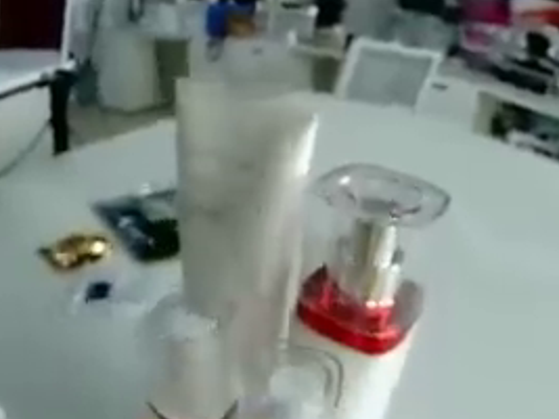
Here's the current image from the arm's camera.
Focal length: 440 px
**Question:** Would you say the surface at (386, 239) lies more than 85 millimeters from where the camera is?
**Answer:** yep

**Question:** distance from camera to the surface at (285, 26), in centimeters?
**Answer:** 315.8 centimeters or so.

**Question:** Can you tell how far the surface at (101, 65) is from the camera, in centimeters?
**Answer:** Close to 355.6 centimeters.

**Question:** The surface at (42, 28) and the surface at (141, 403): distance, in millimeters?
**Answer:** Approximately 662 millimeters.

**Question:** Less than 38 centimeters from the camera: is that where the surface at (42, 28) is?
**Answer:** nope

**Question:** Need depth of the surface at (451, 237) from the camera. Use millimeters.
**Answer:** About 477 millimeters.

